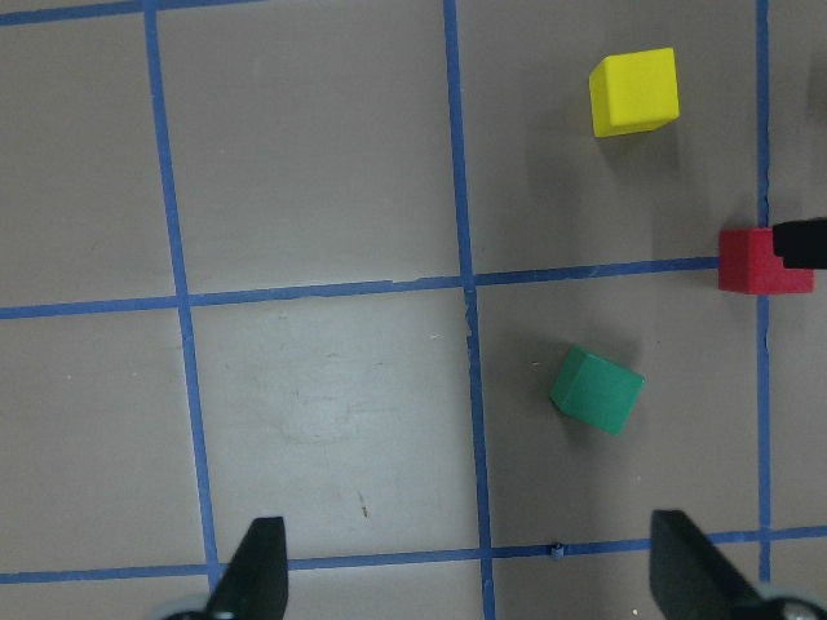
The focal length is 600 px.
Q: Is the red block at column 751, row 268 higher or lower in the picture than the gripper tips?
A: higher
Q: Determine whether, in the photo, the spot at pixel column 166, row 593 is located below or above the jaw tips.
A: below
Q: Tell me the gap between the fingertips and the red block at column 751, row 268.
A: 376 millimeters
